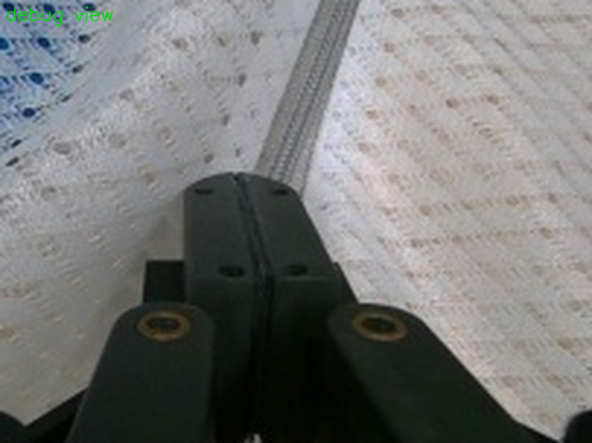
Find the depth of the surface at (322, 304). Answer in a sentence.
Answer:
Its depth is about 7.7 centimetres.
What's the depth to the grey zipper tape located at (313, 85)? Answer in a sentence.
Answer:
It's roughly 11.4 centimetres from the lens.
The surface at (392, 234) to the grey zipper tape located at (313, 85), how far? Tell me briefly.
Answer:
Looks like 3.0 centimetres.
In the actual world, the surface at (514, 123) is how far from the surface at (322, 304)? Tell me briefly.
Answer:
About 6.8 centimetres apart.
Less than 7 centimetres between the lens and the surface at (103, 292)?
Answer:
no
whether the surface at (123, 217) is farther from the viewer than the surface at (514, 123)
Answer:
no
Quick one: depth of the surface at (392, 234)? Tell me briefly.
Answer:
About 11.6 centimetres.
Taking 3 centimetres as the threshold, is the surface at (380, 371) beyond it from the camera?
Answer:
yes
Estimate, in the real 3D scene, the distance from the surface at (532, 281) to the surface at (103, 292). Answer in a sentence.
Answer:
I get 7.7 centimetres.
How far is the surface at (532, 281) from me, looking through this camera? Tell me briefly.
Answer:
Approximately 12.2 centimetres.
